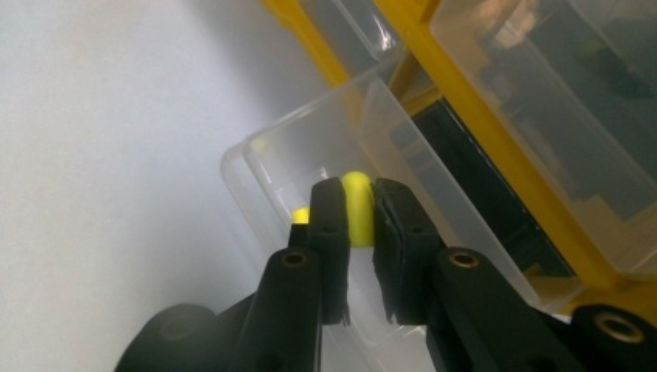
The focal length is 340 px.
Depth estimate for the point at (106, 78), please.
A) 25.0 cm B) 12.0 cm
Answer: A
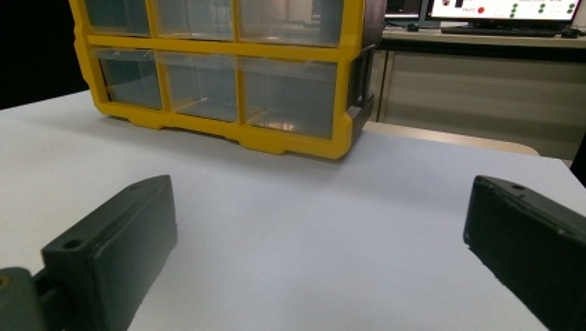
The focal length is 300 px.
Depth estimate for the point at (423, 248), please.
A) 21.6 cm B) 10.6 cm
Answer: A
